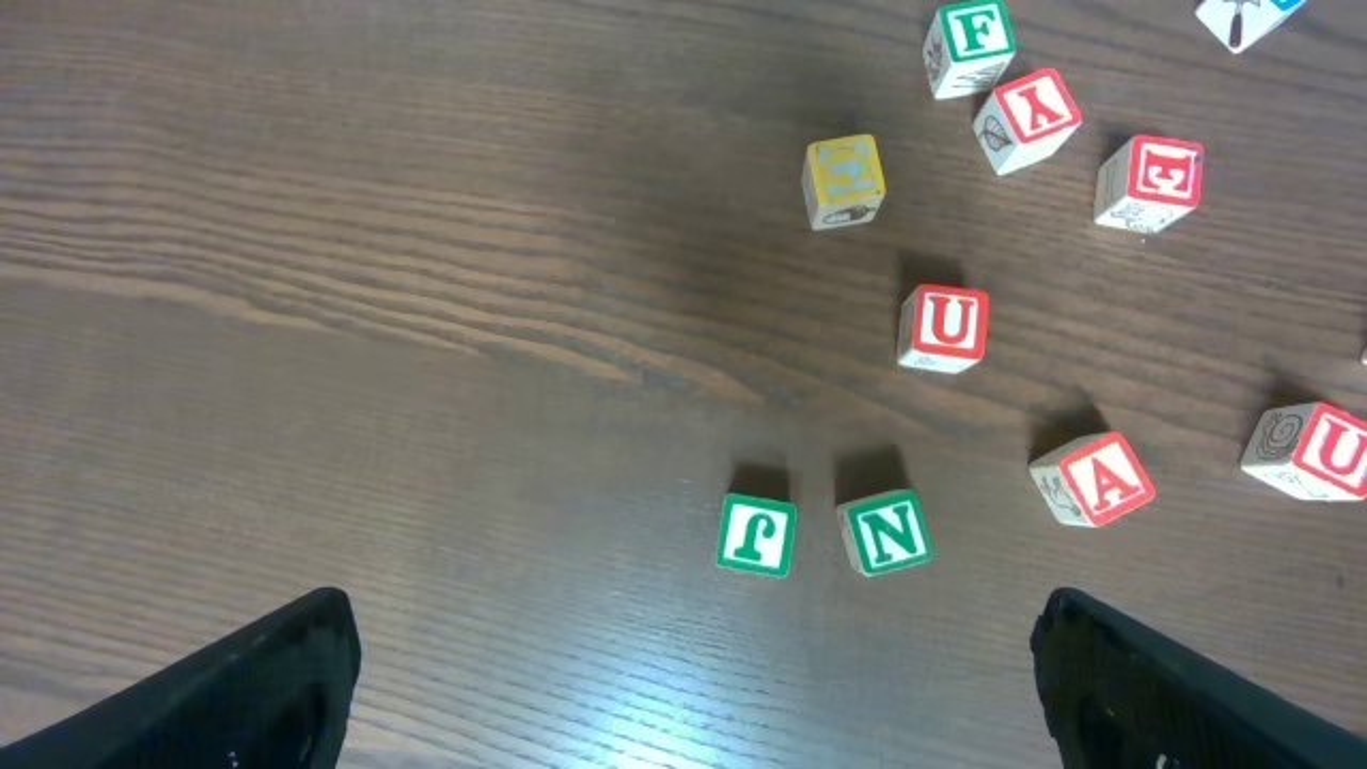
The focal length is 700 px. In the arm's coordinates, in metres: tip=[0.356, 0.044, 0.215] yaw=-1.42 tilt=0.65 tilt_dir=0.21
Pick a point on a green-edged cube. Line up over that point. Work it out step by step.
Green-edged cube: at (757, 537)
Where the gripper would land: (709, 554)
Error right in the image ≈ 0.019 m
Error up in the image ≈ 0.008 m
Image right, in the arm's axes = (cos(yaw), sin(yaw)) = (cos(-1.42), sin(-1.42)) = (0.150, -0.989)
Image up, in the arm's axes = (-sin(yaw), cos(yaw)) = (0.989, 0.150)
Move = error right × image right + error up × image up = 0.019 × (0.150, -0.989) + 0.008 × (0.989, 0.150) = (0.011, -0.018) m
New position = tip + move = (0.356, 0.044) + (0.011, -0.018) = (0.367, 0.026) m
Length of the move = √(0.011² + (-0.018)²) = 0.021 m
Lined up before moving (within 0.02 m)? 0.021 ≥ 0.02, so no
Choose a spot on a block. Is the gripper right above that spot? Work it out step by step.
Block: at (1308, 445)
Where the gripper would land: (709, 554)
Error right in the image ≈ 0.243 m
Error up in the image ≈ 0.045 m
Image right, in the arm's axes = (cos(yaw), sin(yaw)) = (cos(-1.42), sin(-1.42)) = (0.150, -0.989)
Image up, in the arm's axes = (-sin(yaw), cos(yaw)) = (0.989, 0.150)
Move = error right × image right + error up × image up = 0.243 × (0.150, -0.989) + 0.045 × (0.989, 0.150) = (0.081, -0.234) m
New position = tip + move = (0.356, 0.044) + (0.081, -0.234) = (0.437, -0.190) m
Length of the move = √(0.081² + (-0.234)²) = 0.248 m
Lined up (within 0.02 m)? 0.248 ≥ 0.02, so no
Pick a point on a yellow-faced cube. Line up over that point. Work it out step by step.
Yellow-faced cube: at (842, 169)
Where the gripper would land: (709, 554)
Error right in the image ≈ 0.060 m
Error up in the image ≈ 0.170 m
Image right, in the arm's axes = (cos(yaw), sin(yaw)) = (cos(-1.42), sin(-1.42)) = (0.150, -0.989)
Image up, in the arm's axes = (-sin(yaw), cos(yaw)) = (0.989, 0.150)
Move = error right × image right + error up × image up = 0.060 × (0.150, -0.989) + 0.170 × (0.989, 0.150) = (0.177, -0.034) m
New position = tip + move = (0.356, 0.044) + (0.177, -0.034) = (0.533, 0.010) m
Length of the move = √(0.177² + (-0.034)²) = 0.180 m
Lined up before moving (within 0.02 m)? 0.180 ≥ 0.02, so no
